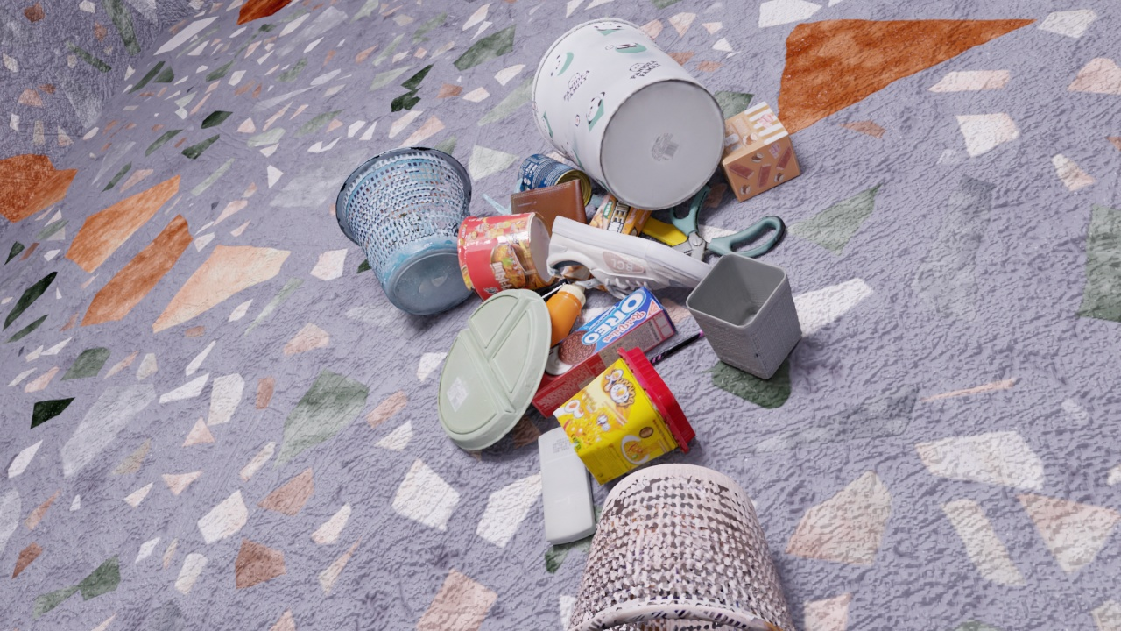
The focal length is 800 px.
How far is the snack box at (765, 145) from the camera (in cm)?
114.0
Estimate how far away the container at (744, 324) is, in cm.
93.0
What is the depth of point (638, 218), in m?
1.19
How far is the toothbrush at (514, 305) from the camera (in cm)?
117.7
